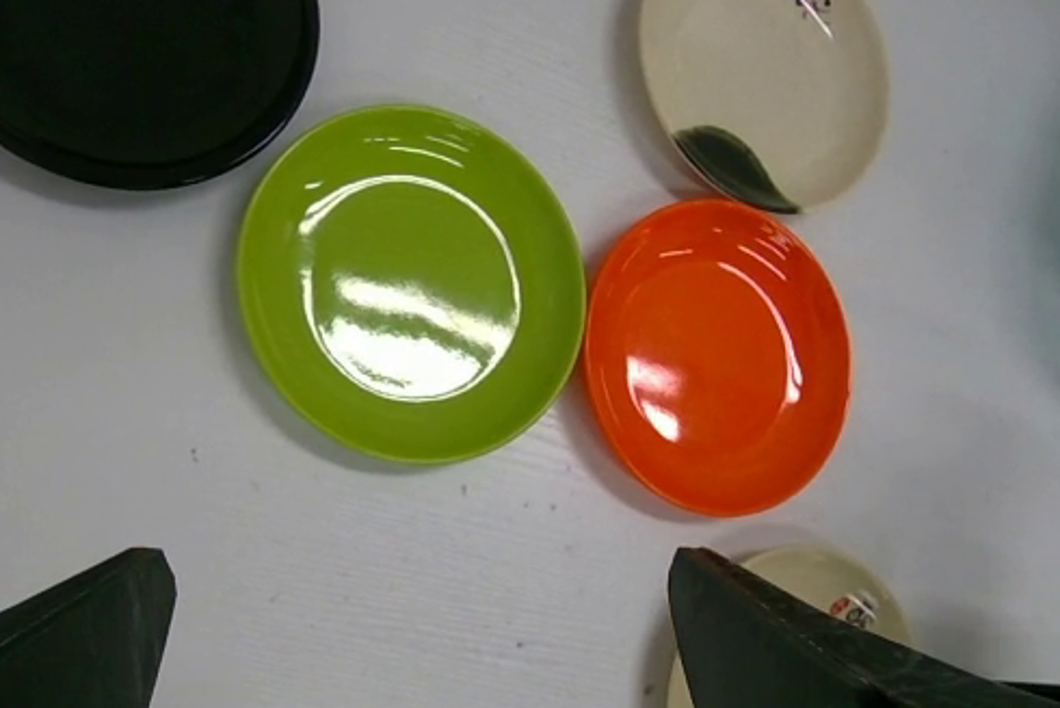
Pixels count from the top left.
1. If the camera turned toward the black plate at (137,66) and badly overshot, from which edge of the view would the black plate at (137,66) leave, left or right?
right
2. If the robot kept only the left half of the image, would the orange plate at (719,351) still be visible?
no
